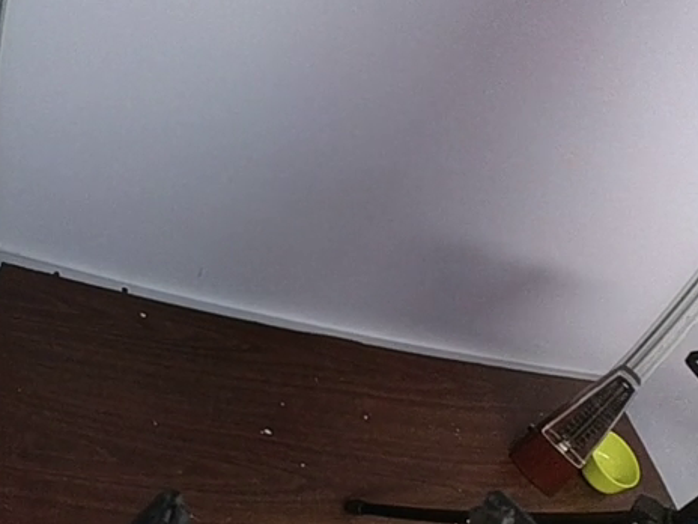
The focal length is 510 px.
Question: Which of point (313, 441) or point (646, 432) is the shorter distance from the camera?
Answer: I'd say point (313, 441).

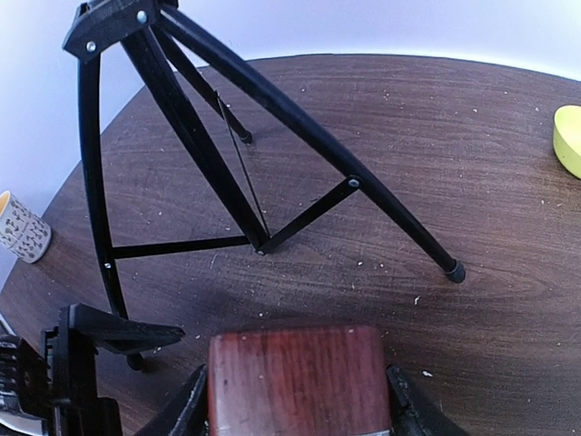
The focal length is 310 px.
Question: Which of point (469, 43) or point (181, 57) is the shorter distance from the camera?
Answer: I'd say point (181, 57).

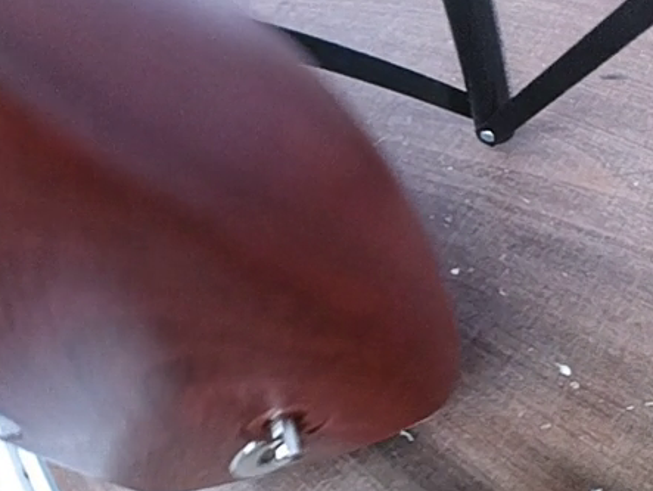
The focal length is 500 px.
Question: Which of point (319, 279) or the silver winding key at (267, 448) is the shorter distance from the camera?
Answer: I'd say point (319, 279).

